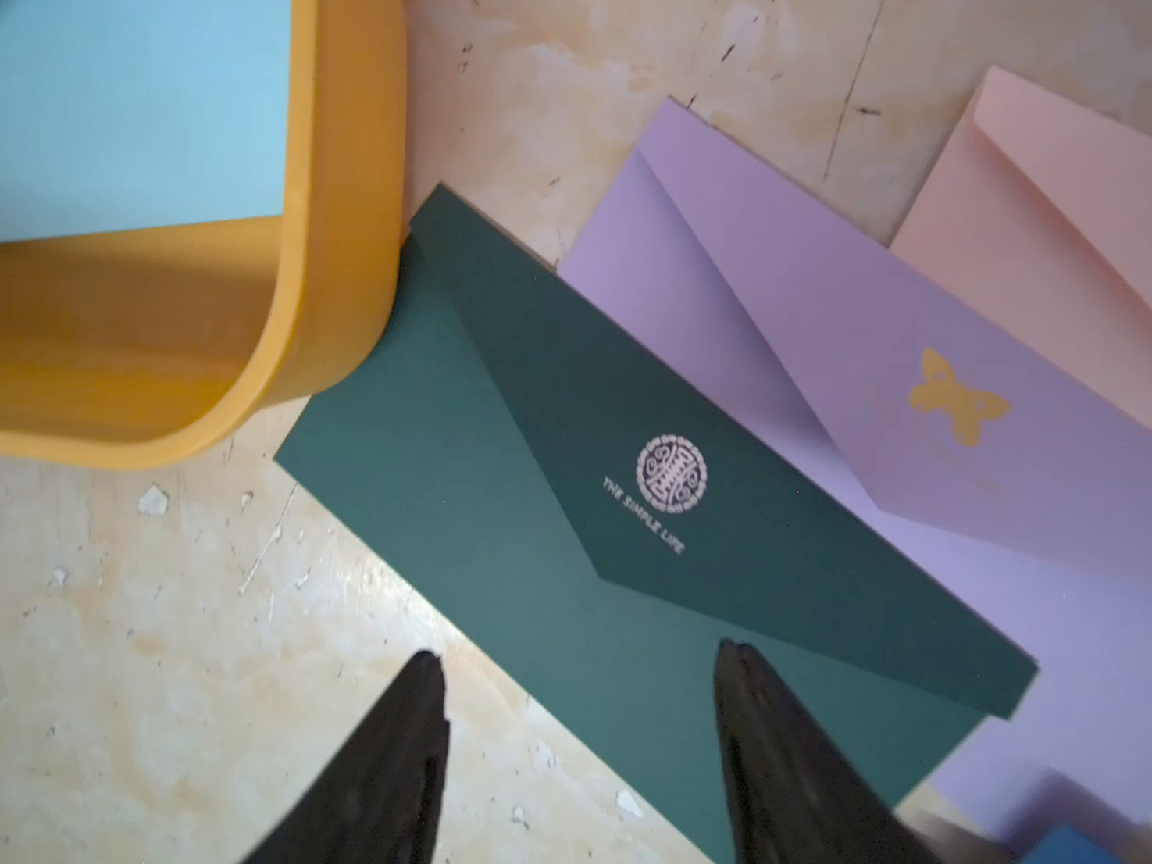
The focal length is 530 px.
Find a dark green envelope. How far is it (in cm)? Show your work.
Position in the image: (472, 451)
Edge pixels: (529, 691), (741, 429)
Size in pixels = √((741 - 529)² + (691 - 429)²) = 337 px
Physical size ≈ 10.9 cm
Distance from the camera = focal length · physical size / size in pixels = 530 · 10.9 / 337 = 17.1 cm
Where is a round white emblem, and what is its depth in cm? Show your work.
Position in the image: (670, 465)
Edge pixels: (636, 473), (706, 473)
Size in pixels = 706 - 636 = 70 px
Physical size ≈ 2.1 cm
Distance from the camera = focal length · physical size / size in pixels = 530 · 2.1 / 70 = 15.9 cm
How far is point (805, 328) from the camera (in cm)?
15.1
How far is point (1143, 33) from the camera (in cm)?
13.8
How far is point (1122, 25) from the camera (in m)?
0.138
